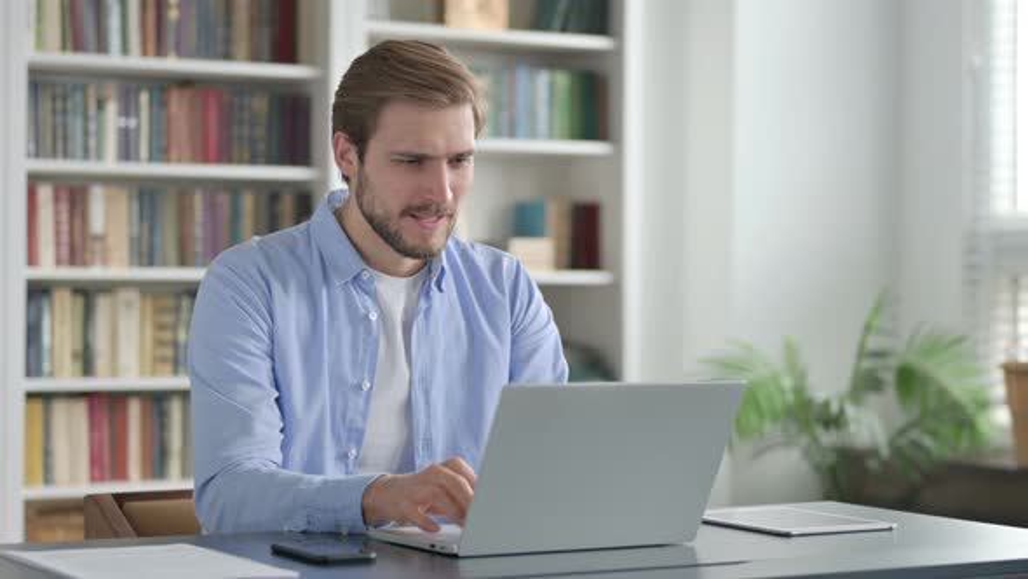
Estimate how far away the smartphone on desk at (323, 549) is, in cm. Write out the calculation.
Edges: (271, 552), (375, 552)
Real span: about 11.2 cm
Span in pixels = 375 - 271 = 104 px
Focal length: about 2830 px
Distance = focal length * real span / span in pixels = 2830 * 11.2 / 104 = 304.8 cm
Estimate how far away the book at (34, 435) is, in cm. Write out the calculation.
Edges: (35, 396), (35, 486)
Real span: about 23.0 cm
Span in pixels = 486 - 396 = 90 px
Distance = focal length * real span / span in pixels = 2830 * 23.0 / 90 = 723.2 cm
